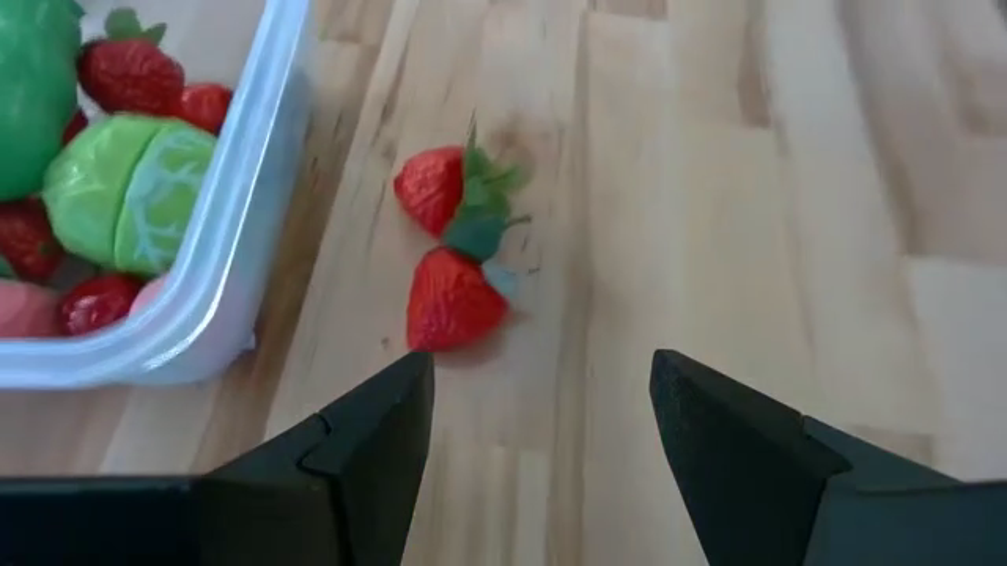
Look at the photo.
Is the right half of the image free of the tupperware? Yes
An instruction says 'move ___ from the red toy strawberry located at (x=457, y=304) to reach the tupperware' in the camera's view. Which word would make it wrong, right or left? Right
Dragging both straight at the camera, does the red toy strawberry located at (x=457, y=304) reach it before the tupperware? No
